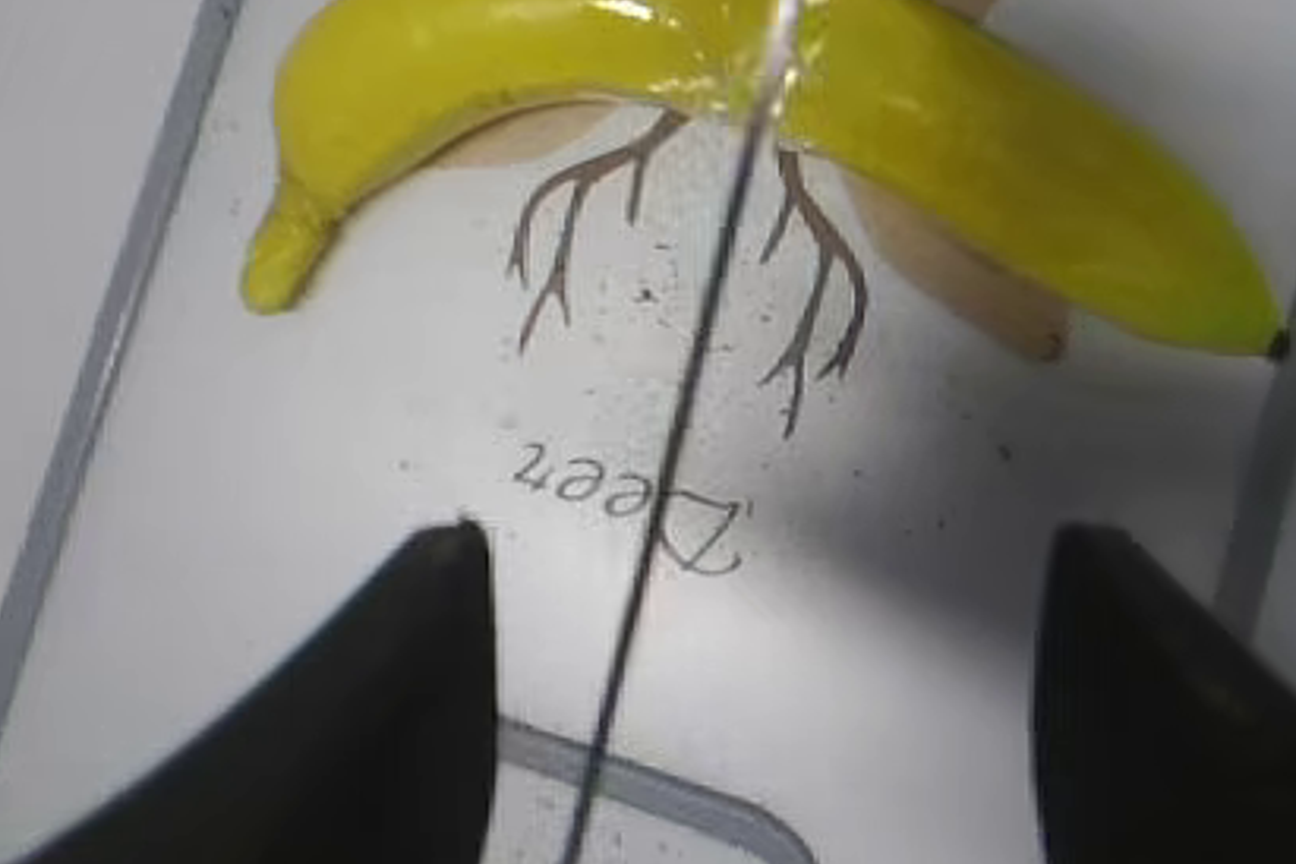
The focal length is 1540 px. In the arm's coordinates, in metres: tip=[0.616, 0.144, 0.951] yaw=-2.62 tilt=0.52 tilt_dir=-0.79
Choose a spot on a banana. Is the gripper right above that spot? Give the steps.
Banana: at (562, 7)
Spot straight below the gripper: (884, 534)
Offset right in the image ≈ -0.052 m
Offset up in the image ≈ 0.089 m
Image right, in the arm's axes = (cos(yaw), sin(yaw)) = (cos(-2.62), sin(-2.62)) = (-0.867, -0.498)
Image up, in the arm's axes = (-sin(yaw), cos(yaw)) = (0.498, -0.867)
Move = offset right × image right + offset up × image up = -0.052 × (-0.867, -0.498) + 0.089 × (0.498, -0.867) = (0.089, -0.051) m
Target = tip + move = (0.616, 0.144) + (0.089, -0.051) = (0.705, 0.093) m
Distance to move = √(0.089² + (-0.051)²) = 0.103 m
Lined up (within 0.02 m)? 0.103 ≥ 0.02, so no
